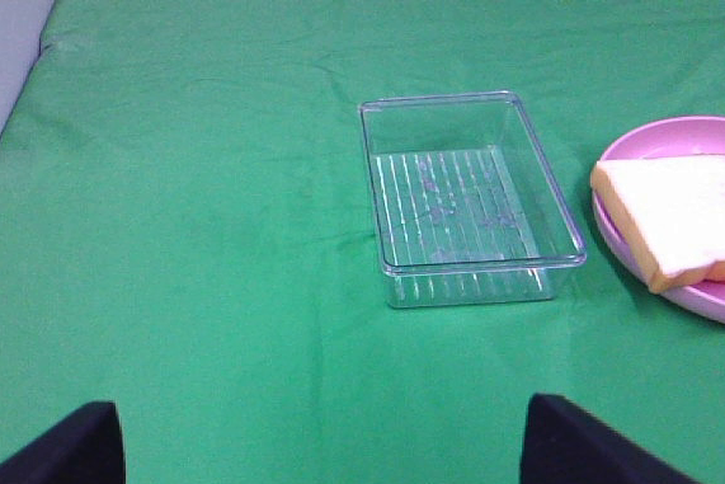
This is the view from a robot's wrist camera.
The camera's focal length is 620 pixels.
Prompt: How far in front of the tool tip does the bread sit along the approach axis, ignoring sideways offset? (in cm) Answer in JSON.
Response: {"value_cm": 33.5}

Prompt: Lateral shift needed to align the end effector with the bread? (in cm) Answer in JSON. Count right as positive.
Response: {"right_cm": 25.2}

